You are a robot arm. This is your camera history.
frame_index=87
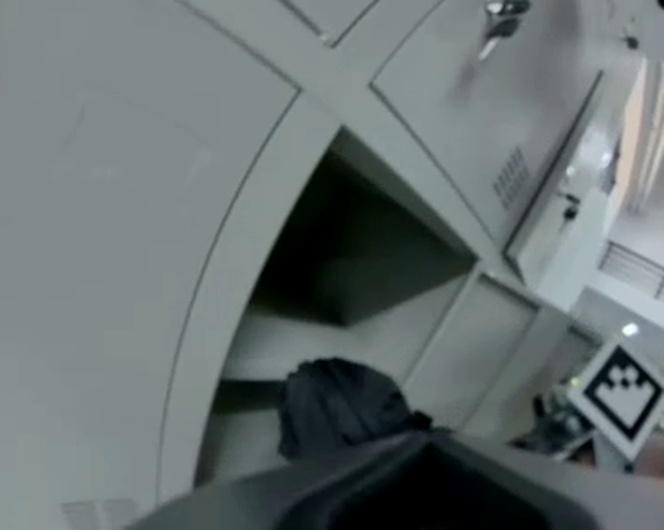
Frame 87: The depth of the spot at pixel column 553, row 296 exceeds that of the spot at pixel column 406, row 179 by 36 cm.
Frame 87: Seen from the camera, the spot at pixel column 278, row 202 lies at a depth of 15 cm.
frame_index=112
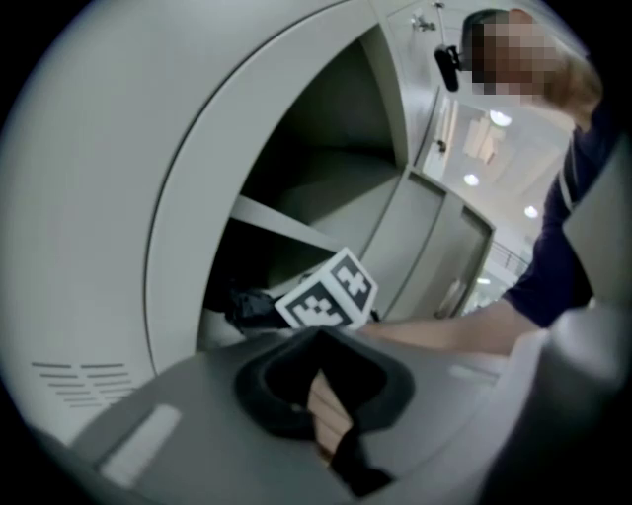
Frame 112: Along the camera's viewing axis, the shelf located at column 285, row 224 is 16 cm out.
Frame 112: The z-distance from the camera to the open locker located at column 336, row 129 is 28 cm.
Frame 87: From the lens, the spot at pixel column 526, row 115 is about 22 cm away.
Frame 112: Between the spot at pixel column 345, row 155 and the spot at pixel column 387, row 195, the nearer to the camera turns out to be the spot at pixel column 387, row 195.
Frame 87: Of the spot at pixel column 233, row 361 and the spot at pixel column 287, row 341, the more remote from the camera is the spot at pixel column 287, row 341.
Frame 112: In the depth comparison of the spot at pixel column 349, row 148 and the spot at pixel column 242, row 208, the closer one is the spot at pixel column 242, row 208.
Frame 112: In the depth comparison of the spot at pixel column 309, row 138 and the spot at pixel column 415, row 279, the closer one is the spot at pixel column 415, row 279.
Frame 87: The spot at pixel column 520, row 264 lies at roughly 32 cm from the camera.
